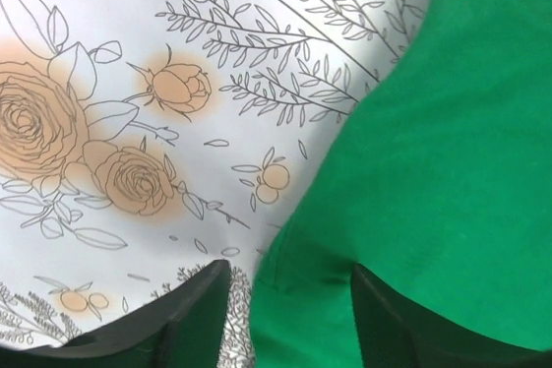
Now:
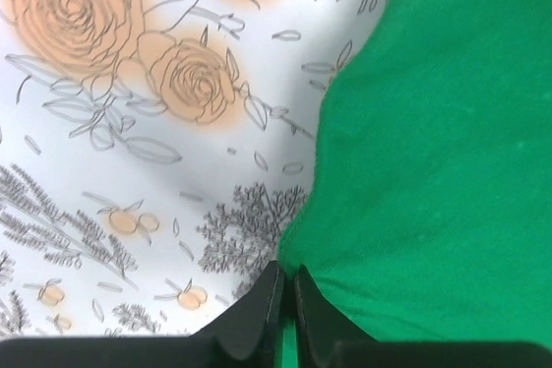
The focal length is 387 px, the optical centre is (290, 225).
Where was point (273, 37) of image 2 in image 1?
[204, 145]
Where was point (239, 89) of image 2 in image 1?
[177, 186]
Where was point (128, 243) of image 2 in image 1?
[79, 320]
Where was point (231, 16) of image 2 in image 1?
[166, 128]
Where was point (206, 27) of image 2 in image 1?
[144, 136]
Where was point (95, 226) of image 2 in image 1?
[47, 306]
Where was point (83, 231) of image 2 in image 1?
[34, 310]
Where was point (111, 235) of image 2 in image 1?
[62, 313]
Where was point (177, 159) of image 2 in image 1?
[123, 246]
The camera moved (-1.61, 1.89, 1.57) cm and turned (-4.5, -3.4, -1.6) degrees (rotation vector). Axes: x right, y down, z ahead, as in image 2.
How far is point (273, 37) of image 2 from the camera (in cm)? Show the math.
Match in image 1: (204, 145)
Lens distortion: small
Corrected for the turn = (204, 145) rotated by (4.5, 3.4, 1.6) degrees = (229, 112)
Disparity in y = 112 - 37 = 75 px
Pixels from centre = 112 - 225 = -113 px
Depth = (focal length × move down - pixels from centre × move ahead) / disparity = (387 × 1.89 - (-113) × 1.57) / 75 = (731.43 - (-177.41)) / 75 = 908.84 / 75 = 12.1 cm
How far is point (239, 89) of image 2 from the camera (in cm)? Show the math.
Match in image 1: (177, 186)
Lens distortion: small
Corrected for the turn = (177, 186) rotated by (4.5, 3.4, 1.6) degrees = (202, 153)
Disparity in y = 153 - 89 = 64 px
Pixels from centre = 153 - 225 = -72 px
Depth = (focal length × move down - pixels from centre × move ahead) / disparity = (387 × 1.89 - (-72) × 1.57) / 64 = (731.43 - (-113.04)) / 64 = 844.47 / 64 = 13.2 cm
